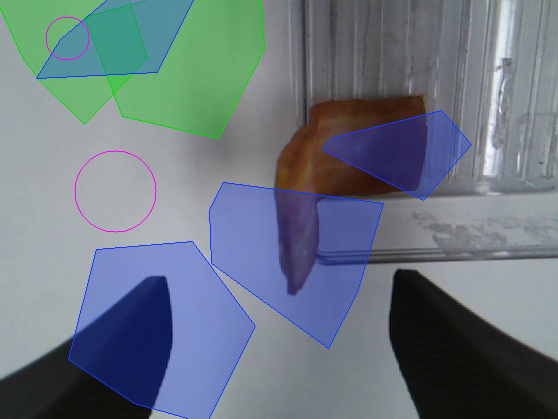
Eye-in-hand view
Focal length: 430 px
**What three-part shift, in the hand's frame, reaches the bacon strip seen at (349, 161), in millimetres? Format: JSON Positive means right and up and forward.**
{"right_mm": 34, "up_mm": 17, "forward_mm": 82}

